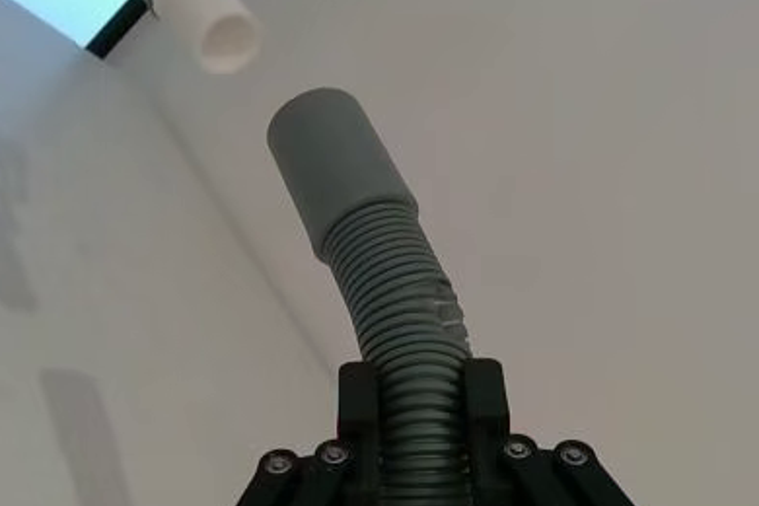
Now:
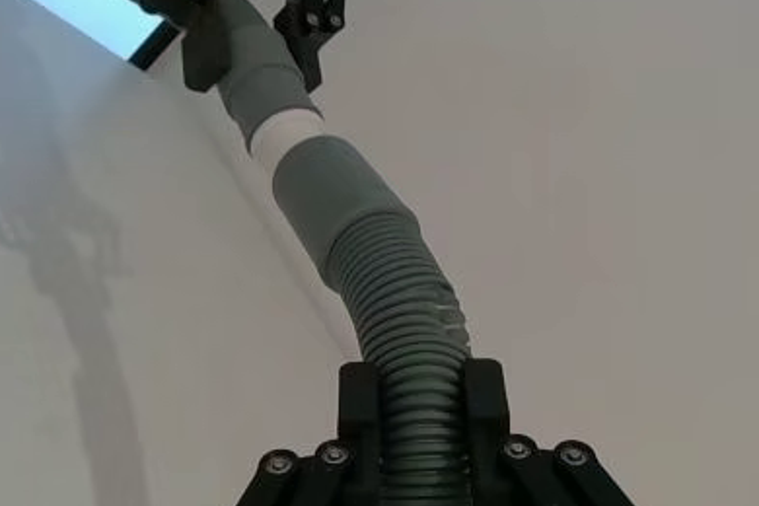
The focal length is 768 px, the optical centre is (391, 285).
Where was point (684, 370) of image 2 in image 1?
[637, 349]
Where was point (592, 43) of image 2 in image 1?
[546, 31]
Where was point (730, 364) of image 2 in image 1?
[682, 342]
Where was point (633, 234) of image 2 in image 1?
[587, 217]
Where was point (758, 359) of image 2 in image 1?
[708, 335]
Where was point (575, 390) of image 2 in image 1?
[532, 370]
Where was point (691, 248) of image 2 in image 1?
[644, 229]
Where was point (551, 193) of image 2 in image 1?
[508, 178]
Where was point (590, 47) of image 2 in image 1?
[545, 35]
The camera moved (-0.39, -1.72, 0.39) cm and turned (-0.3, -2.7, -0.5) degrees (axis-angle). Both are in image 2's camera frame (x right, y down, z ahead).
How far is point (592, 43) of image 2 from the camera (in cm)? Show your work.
Match in image 1: (546, 31)
Lens distortion: small
Corrected for the turn = (546, 31) rotated by (0.3, 2.7, 0.5) degrees = (587, 25)
Shift in y = 25 - 43 = -18 px
Pixels from centre = 25 - 285 = -260 px
Depth = (focal length * move down - pixels from centre * move ahead) / shift = (768 * (-1.72) - (-260) * 0.39) / (-18) = (-1320.96 - (-101.4)) / (-18) = -1219.56 / (-18) = 67.8 cm
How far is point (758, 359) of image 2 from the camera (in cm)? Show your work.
Match in image 1: (708, 335)
Lens distortion: small
Corrected for the turn = (708, 335) rotated by (0.3, 2.7, 0.5) degrees = (751, 335)
Shift in y = 335 - 359 = -24 px
Pixels from centre = 335 - 285 = 50 px
Depth = (focal length * move down - pixels from centre * move ahead) / shift = (768 * (-1.72) - 50 * 0.39) / (-24) = (-1320.96 - 19.5) / (-24) = -1340.46 / (-24) = 55.9 cm
